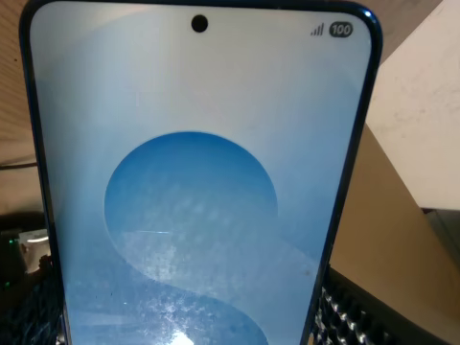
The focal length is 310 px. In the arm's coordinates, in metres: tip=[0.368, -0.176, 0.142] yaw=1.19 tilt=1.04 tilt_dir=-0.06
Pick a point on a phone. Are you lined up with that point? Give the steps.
Phone: at (199, 96)
Spot straight below the gripper: (185, 283)
Error right in the image ≈ 0.023 m
Error up in the image ≈ 0.034 m
Image right, in the arm's axes = (cos(yaw), sin(yaw)) = (cos(1.19), sin(1.19)) = (0.372, 0.928)
Image up, in the arm's axes = (-sin(yaw), cos(yaw)) = (-0.928, 0.372)
Move = error right × image right + error up × image up = 0.023 × (0.372, 0.928) + 0.034 × (-0.928, 0.372) = (-0.023, 0.034) m
Goal = tip + move = (0.368, -0.176) + (-0.023, 0.034) = (0.345, -0.142) m
Length of the move = √((-0.023)² + 0.034²) = 0.041 m
Lined up (within 0.02 m)? 0.041 ≥ 0.02, so no
